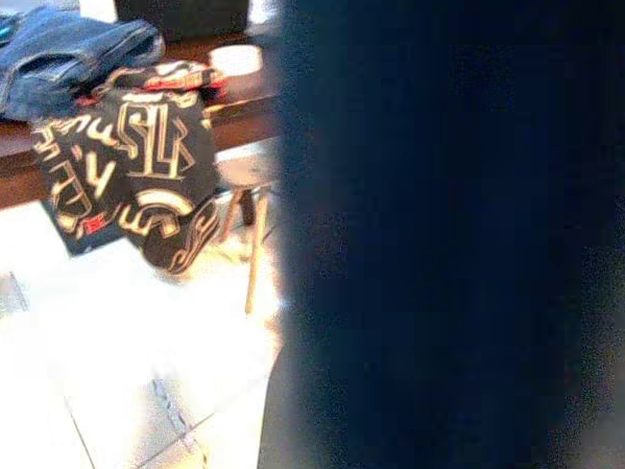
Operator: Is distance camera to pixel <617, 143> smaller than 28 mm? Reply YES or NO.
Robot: NO
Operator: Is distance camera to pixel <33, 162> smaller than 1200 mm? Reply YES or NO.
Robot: YES
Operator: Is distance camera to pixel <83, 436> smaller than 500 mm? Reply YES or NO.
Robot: NO
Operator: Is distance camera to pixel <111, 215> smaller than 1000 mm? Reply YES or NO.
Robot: YES
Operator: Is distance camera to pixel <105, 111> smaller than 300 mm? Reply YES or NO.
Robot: NO
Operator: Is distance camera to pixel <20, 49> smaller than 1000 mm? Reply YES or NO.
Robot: YES
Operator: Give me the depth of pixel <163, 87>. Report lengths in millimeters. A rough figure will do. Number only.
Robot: 573
